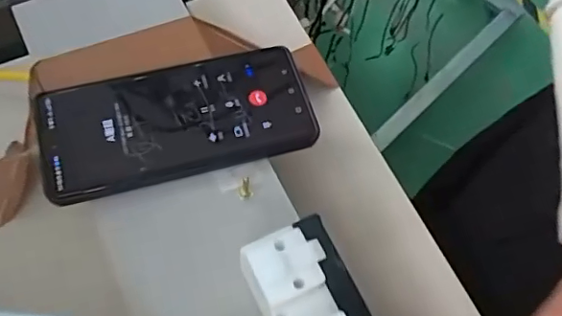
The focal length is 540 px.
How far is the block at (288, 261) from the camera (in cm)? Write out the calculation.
Opposite edges: (248, 282), (322, 247)
Physical span across the line of sight ≈ 4.0 cm
Span in the image = √((322 − 248)² + (282 − 247)²) = 82 px
Depth = focal length × physical span / span in the image = 540 × 4.0 / 82 = 26.3 cm
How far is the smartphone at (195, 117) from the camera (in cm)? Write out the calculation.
Opposite edges: (39, 153), (307, 93)
Physical span across the line of sight ≈ 17.2 cm
Span in the image = √((307 − 39)² + (153 − 93)²) = 275 px
Depth = focal length × physical span / span in the image = 540 × 17.2 / 275 = 33.8 cm
